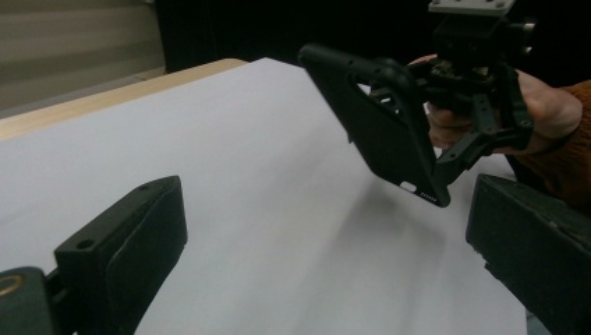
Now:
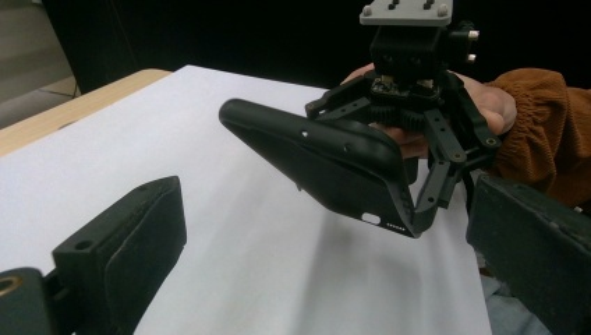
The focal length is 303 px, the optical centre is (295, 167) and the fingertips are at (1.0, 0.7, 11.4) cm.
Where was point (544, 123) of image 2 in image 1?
out of view
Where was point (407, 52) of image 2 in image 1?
[466, 38]
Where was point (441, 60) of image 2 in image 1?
[500, 52]
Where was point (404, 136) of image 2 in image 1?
[453, 118]
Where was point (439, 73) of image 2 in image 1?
[497, 65]
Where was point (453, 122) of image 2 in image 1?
[502, 111]
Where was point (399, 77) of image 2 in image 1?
[457, 63]
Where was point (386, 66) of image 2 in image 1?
[446, 50]
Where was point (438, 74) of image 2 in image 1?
[496, 66]
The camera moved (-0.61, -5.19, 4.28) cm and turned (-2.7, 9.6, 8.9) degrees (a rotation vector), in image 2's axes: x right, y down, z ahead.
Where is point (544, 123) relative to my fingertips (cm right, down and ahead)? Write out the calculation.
Same point in image 1: out of view, so can't triangulate
Depth by eye ≈ 26.7 cm
Right of the camera ≈ 22.1 cm
Down from the camera ≈ -3.9 cm
From the fingertips = (right, down, depth) − fingertips = (22.1, -3.9, 26.7) − (1.0, 0.7, 11.4) = (21.1, -4.6, 15.3) cm
If I closed now, would that point be between the fingertips? no
